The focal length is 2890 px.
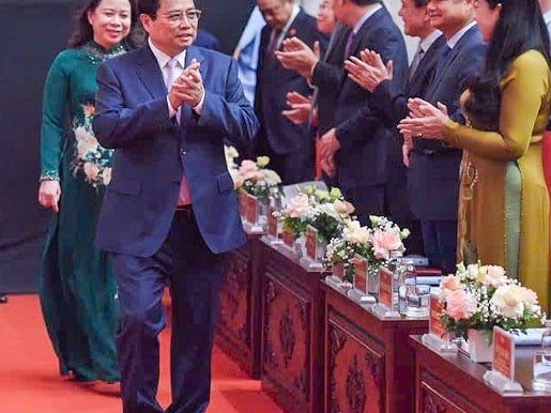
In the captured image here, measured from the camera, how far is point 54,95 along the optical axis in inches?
420

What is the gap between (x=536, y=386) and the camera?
6.30 meters

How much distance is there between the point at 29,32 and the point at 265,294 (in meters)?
4.25

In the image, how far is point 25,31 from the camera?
48.6 ft

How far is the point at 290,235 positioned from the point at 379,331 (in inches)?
92.6

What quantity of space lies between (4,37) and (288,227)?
4.84 m

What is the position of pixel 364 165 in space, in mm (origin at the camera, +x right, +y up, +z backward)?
(345, 160, -11229)

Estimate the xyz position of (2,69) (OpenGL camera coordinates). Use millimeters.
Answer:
(-1398, 705, -14843)

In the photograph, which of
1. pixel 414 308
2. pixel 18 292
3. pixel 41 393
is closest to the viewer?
pixel 414 308

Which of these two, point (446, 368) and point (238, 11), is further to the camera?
point (238, 11)

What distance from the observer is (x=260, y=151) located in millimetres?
15326

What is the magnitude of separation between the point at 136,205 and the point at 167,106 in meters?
0.35

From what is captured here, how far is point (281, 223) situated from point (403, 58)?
1.05m

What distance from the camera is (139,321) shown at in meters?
8.61

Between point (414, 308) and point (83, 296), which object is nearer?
point (414, 308)

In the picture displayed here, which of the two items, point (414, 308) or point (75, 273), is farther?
point (75, 273)

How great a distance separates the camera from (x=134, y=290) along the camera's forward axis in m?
8.63

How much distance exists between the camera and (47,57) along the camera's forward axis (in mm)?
14853

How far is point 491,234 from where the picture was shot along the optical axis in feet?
28.0

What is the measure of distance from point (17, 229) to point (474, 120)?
670cm

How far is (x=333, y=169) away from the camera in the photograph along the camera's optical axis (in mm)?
11409

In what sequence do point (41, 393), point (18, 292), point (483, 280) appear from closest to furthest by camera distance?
point (483, 280) → point (41, 393) → point (18, 292)

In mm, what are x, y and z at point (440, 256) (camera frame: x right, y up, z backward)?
(564, -170, -9902)
